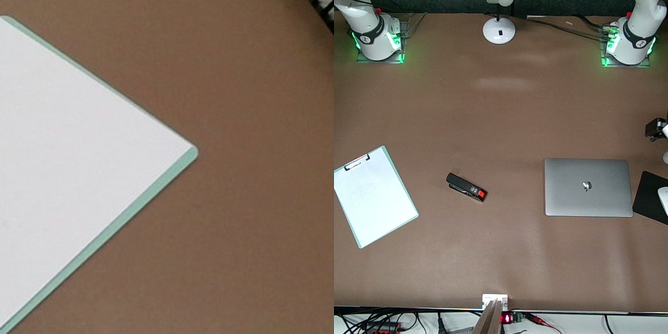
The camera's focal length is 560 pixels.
Which one's nearer, point (163, 234) or point (291, 53)? Reply in plain English.
Answer:
Point (163, 234) is nearer.
What's the depth of point (308, 234) in this frame? Reply in plain English.
Answer:
Roughly 39.4 cm from the viewpoint.
Find the difference in distance from the camera, point (203, 78) versus point (33, 172). Reply in plain English.
Answer:
Roughly 8.4 cm farther from the camera.
How far away from the viewer does point (177, 173) sit? Reply in plain English.
Answer:
Around 41.0 cm.
How far from the camera would you say point (3, 166) is? Reply in plain English.
Answer:
39.3 cm from the camera.
distance point (3, 166) and point (308, 234)
Reply in plain English.
Answer:
They're about 22.1 cm apart.
